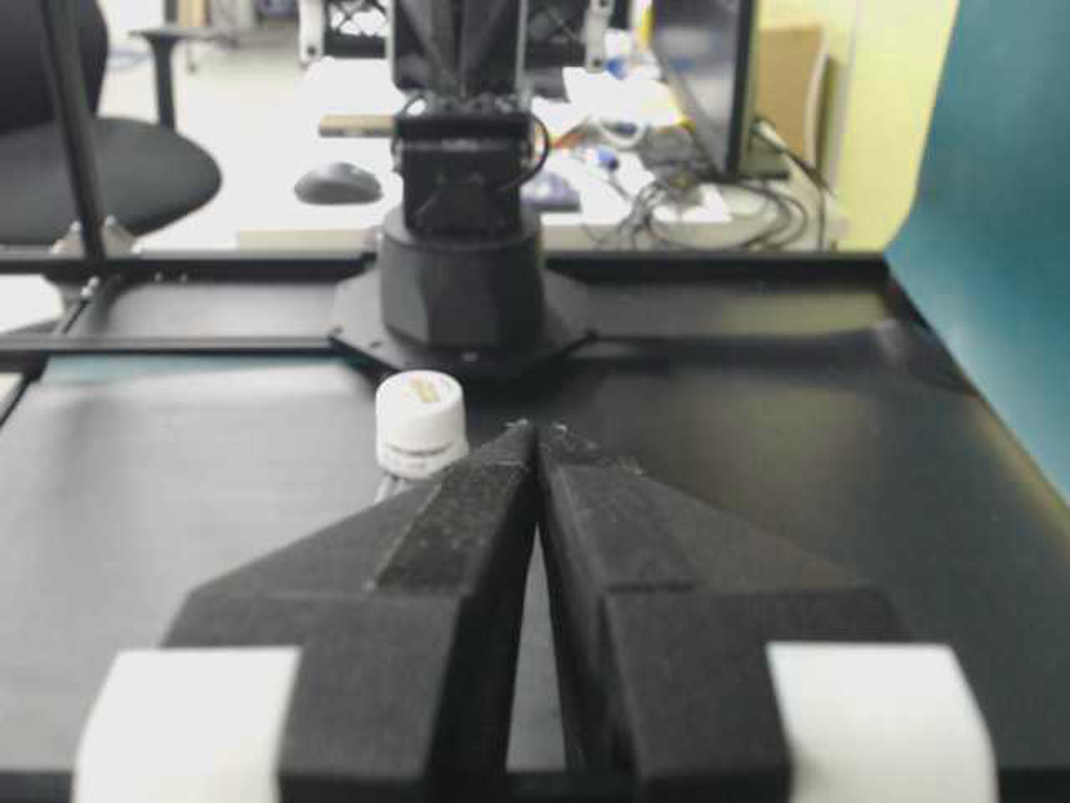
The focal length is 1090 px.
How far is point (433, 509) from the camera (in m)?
0.106
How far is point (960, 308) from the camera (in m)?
0.853
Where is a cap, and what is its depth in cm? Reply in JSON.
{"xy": [420, 424], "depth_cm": 36.8}
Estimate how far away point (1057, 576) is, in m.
0.604
